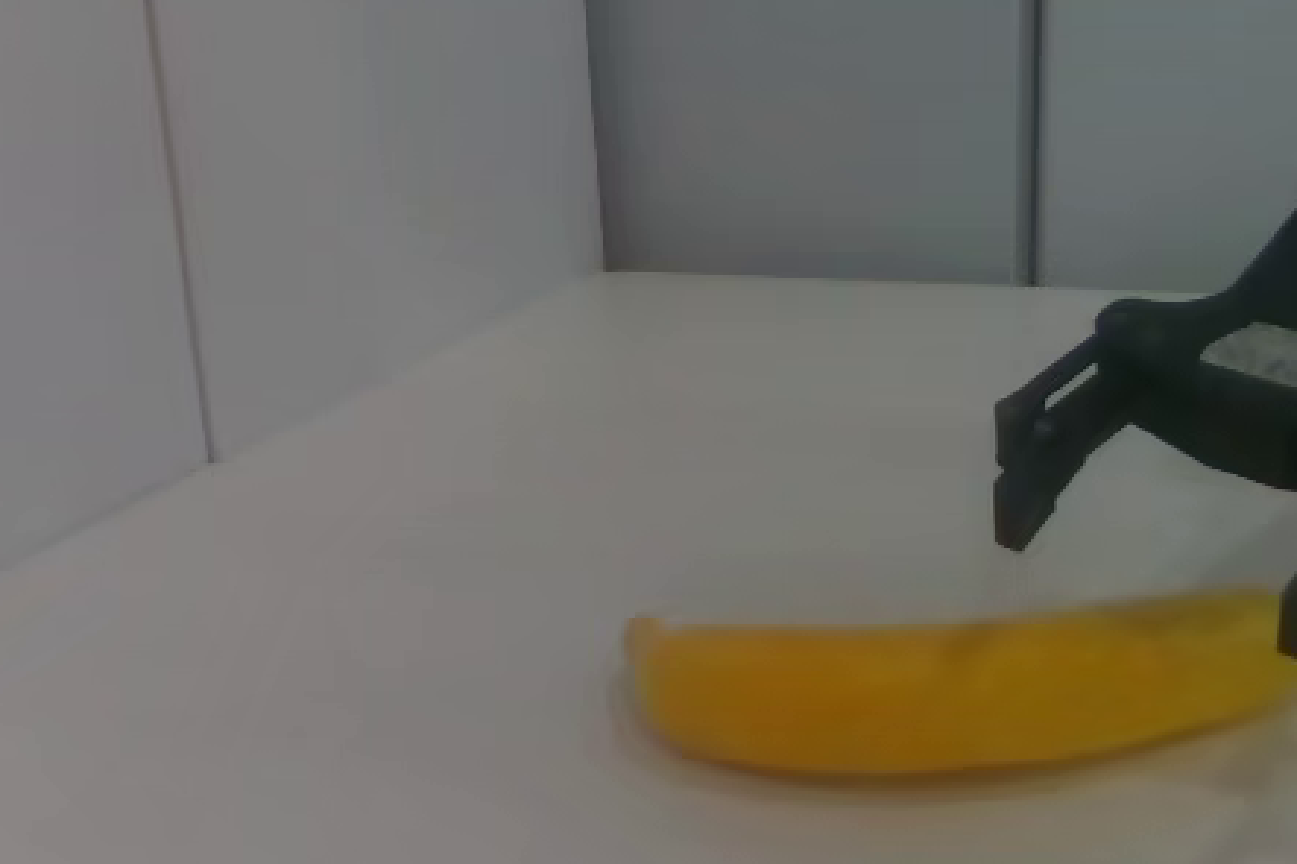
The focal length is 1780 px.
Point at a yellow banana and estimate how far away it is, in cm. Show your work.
Position in the image: (964, 695)
Edges: (966, 626), (973, 772)
Span in the image = √((973 - 966)² + (772 - 626)²) = 146 px
Physical span ≈ 3.7 cm
Distance from the camera = focal length × physical span / span in the image = 1780 × 3.7 / 146 = 45.1 cm
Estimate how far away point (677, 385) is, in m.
0.782
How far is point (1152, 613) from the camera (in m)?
0.460
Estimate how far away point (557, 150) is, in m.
0.961
